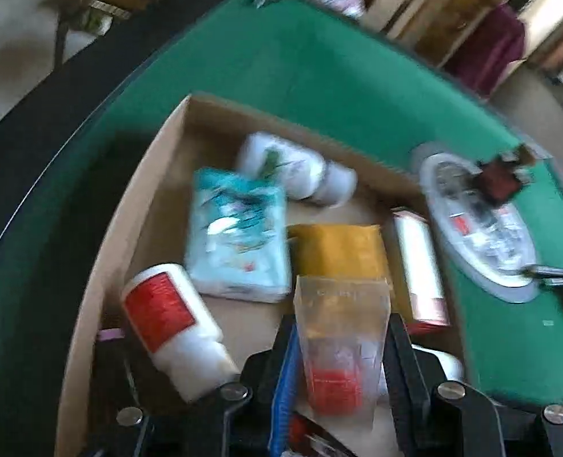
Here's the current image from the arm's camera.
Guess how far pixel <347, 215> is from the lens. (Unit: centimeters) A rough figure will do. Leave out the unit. 26
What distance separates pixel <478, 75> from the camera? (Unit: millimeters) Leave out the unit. 1082
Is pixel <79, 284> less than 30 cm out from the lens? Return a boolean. true
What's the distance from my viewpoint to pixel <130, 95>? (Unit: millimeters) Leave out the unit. 251
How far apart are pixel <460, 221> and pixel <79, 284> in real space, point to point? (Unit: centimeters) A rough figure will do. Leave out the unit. 35
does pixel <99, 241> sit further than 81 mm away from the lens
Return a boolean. true
